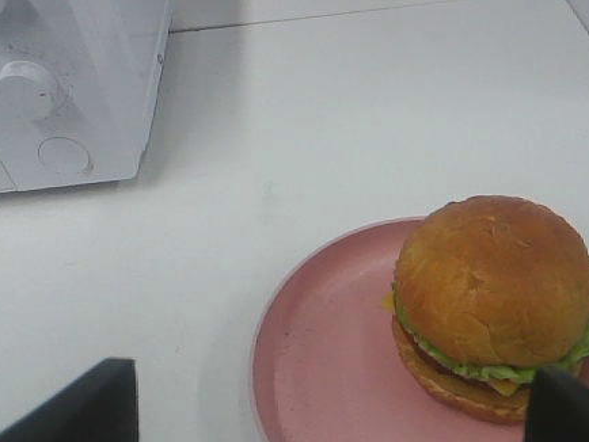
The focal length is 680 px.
### Is the surface at (x=109, y=243) further away from the camera than the surface at (x=580, y=69)? Format: JSON
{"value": false}

### Pick the farther one: the surface at (x=126, y=286) or the surface at (x=357, y=336). Format: JSON
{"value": "surface at (x=126, y=286)"}

### Tell me how far it is between the surface at (x=580, y=69) and the surface at (x=109, y=243). I need it in centimeters. Format: JSON
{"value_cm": 42.0}

### Give an estimate of the distance between the surface at (x=221, y=25) and the surface at (x=126, y=286). I need it in centimeters. Format: JSON
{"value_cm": 35.1}

### Nearer to camera: the surface at (x=221, y=25), or the surface at (x=333, y=269)? Format: JSON
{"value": "surface at (x=333, y=269)"}

### Could you tell me how far apart the surface at (x=333, y=269) and the surface at (x=44, y=378) really are, in centimeters? Format: JSON
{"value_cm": 19.0}

### Guess how far the surface at (x=44, y=378) is from the lens. I need it in centimeters. Format: JSON
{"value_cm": 43.0}

